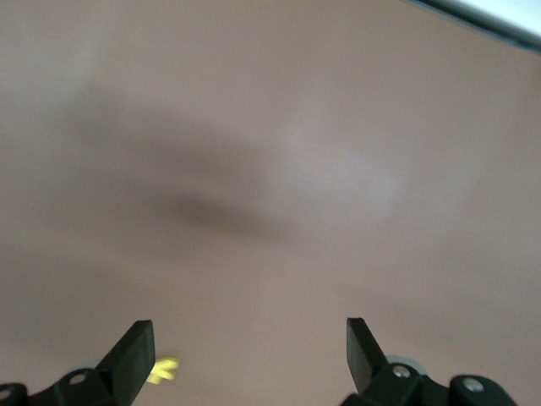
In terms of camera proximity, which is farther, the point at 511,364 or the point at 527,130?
the point at 511,364

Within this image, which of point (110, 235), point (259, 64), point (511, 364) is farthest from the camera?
point (511, 364)

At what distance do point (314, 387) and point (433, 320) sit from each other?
0.16 m

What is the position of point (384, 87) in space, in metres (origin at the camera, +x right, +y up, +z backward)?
(0.113, 0.118, -0.328)

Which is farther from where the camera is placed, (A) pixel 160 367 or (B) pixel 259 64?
(A) pixel 160 367

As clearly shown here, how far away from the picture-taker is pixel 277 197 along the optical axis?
0.34 metres

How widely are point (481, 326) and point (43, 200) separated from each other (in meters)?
0.50

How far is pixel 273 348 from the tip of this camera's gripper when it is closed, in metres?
0.23

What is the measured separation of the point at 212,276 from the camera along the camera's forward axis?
14.02 inches

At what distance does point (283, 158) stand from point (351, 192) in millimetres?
79

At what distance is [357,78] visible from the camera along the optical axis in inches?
12.88

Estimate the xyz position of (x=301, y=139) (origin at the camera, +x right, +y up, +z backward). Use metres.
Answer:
(0.030, 0.066, -0.336)

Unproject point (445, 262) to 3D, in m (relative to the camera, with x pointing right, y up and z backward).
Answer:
(0.189, -0.064, -0.355)

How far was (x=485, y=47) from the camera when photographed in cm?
32.2

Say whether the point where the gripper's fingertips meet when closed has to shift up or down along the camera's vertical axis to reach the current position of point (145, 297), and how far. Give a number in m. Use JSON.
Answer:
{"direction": "down", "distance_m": 0.043}

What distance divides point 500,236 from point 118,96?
1.406 ft

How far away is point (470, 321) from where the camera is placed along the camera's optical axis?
14.38 inches

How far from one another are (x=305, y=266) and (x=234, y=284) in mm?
80

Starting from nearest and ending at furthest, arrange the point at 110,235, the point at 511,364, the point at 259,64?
1. the point at 259,64
2. the point at 110,235
3. the point at 511,364

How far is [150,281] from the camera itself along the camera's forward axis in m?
0.36

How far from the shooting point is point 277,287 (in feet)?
1.18

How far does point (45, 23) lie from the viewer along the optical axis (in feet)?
1.04

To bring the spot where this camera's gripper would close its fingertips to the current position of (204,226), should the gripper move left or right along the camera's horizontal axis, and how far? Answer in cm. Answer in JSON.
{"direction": "left", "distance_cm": 6.1}

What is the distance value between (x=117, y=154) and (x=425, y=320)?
0.38 meters

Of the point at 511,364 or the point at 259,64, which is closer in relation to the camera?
the point at 259,64

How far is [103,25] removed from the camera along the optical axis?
319mm

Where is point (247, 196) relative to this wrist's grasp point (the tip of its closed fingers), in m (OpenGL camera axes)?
(-0.015, 0.068, -0.180)
